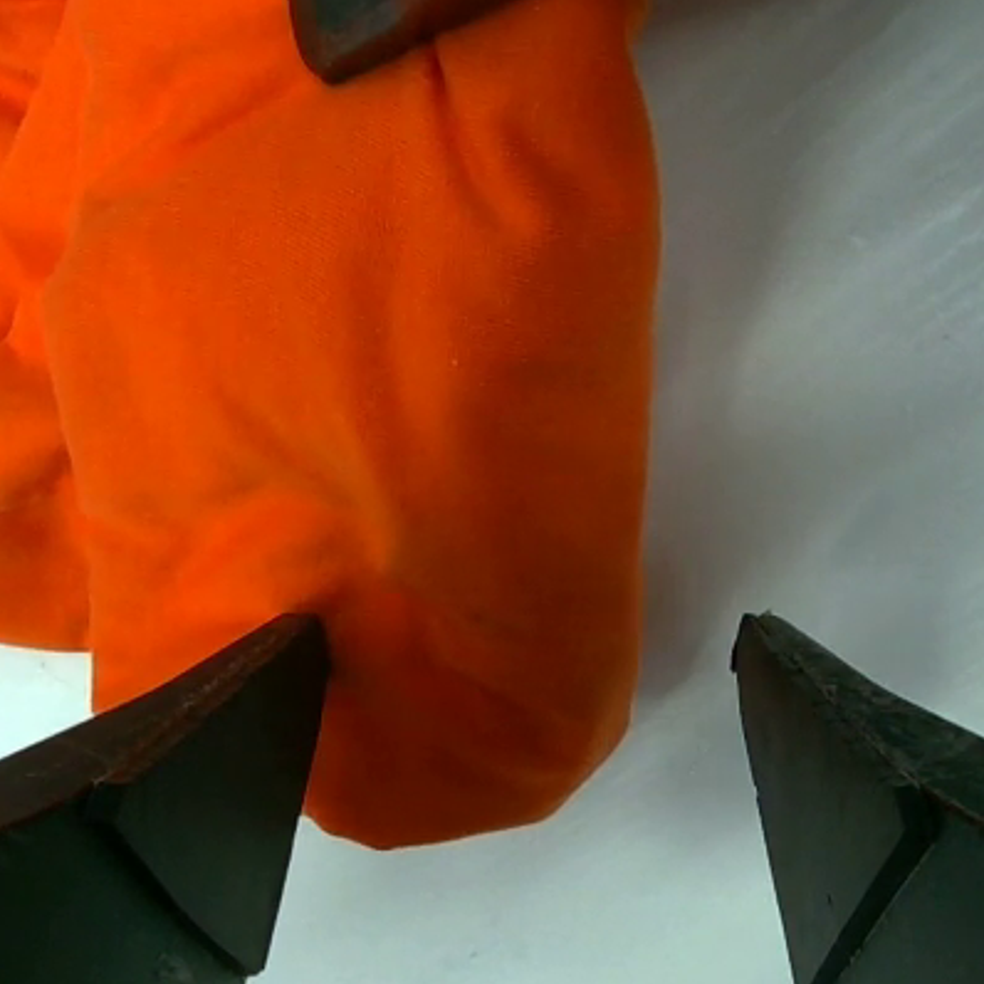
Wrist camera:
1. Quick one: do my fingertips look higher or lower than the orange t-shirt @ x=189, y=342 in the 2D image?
Lower
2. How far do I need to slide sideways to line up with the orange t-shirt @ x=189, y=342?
Left by 4.7cm
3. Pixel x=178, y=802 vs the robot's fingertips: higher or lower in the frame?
Lower
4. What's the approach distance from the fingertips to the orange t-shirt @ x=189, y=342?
2.4cm
